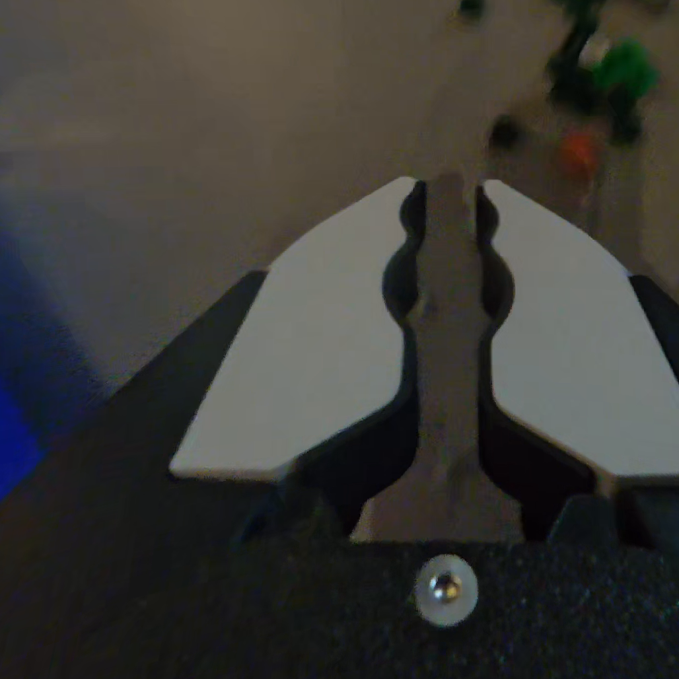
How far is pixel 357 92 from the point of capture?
0.570ft

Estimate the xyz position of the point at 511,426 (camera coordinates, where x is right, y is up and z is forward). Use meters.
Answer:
(0.023, -0.011, 0.070)

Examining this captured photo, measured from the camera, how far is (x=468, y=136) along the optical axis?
16.3 centimetres

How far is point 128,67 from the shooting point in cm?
20.0

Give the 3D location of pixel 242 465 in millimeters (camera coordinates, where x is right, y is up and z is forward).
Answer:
(-10, -13, 72)

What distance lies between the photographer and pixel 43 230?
0.710 ft

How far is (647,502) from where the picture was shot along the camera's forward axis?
0.196ft

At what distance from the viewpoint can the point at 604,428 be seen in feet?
0.219

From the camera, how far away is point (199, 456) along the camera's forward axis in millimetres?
74

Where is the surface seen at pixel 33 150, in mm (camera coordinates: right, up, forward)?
(-109, 73, 215)

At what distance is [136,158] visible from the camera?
0.664ft

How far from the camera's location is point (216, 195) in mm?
194
